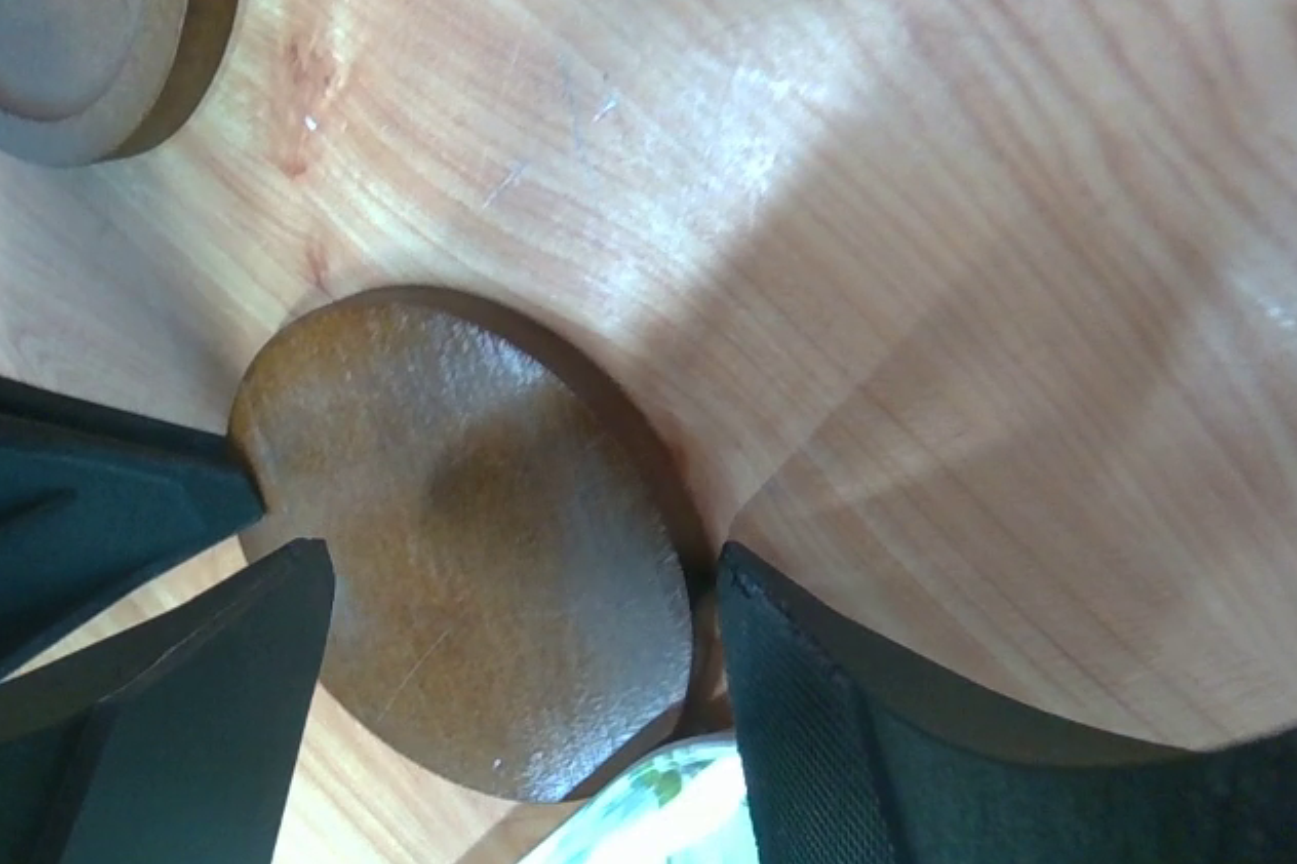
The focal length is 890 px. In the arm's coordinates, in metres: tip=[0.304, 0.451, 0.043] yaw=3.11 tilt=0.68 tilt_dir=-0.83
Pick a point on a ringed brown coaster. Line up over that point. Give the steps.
Ringed brown coaster: at (452, 450)
Where the gripper would land: (540, 534)
Gap right in the picture ≈ -0.018 m
Gap up in the picture ≈ 0.011 m
Picture right, in the arm's axes = (cos(yaw), sin(yaw)) = (cos(3.11), sin(3.11)) = (-1.000, 0.032)
Picture up, in the arm's axes = (-sin(yaw), cos(yaw)) = (-0.032, -1.000)
Move = gap right × picture right + gap up × picture up = -0.018 × (-1.000, 0.032) + 0.011 × (-0.032, -1.000) = (0.018, -0.012) m
Goal = tip + move = (0.304, 0.451) + (0.018, -0.012) = (0.322, 0.439) m
Length of the move = √(0.018² + (-0.012)²) = 0.022 m
Lined up before moving (within 0.02 m)? 0.022 ≥ 0.02, so no
